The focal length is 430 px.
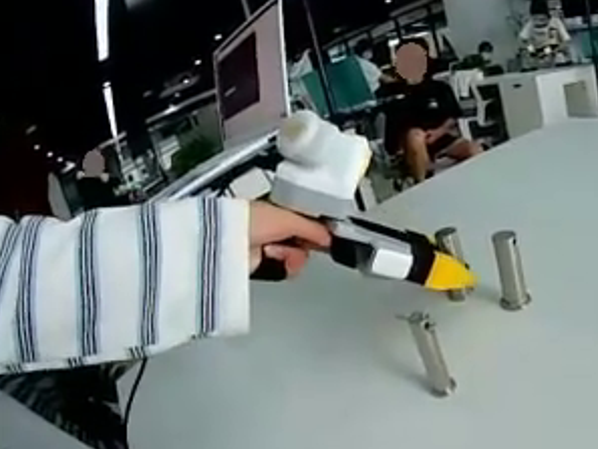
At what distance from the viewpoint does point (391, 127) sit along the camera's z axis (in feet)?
8.036

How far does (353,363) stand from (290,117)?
20.0 cm

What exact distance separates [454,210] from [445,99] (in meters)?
2.081

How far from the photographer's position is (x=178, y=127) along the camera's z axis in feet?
16.666

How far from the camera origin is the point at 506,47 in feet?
16.414

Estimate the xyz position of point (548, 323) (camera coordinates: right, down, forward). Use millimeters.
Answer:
(185, 71, 273)

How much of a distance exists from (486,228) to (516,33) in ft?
18.593

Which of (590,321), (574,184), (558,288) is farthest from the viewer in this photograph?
(574,184)

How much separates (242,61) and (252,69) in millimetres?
57

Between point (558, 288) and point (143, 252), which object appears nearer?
point (143, 252)

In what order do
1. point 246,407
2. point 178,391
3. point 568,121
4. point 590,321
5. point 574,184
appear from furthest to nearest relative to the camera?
point 568,121 > point 574,184 > point 178,391 > point 246,407 > point 590,321

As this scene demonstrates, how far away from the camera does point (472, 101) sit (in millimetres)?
3537

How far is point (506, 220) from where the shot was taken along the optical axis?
1.562 ft

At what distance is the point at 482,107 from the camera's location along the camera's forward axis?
3.516m

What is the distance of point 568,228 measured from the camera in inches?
15.63

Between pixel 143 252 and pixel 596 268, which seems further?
pixel 596 268

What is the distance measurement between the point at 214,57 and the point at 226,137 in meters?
0.210

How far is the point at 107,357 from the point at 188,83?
5366 mm

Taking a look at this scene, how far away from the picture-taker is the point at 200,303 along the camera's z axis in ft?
0.966

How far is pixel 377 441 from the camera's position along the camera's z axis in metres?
0.243

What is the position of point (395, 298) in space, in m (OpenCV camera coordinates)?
(0.094, 0.072, 0.402)

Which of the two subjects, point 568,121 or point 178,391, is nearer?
point 178,391

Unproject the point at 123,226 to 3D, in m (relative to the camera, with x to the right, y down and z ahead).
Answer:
(-0.124, -0.005, 0.280)
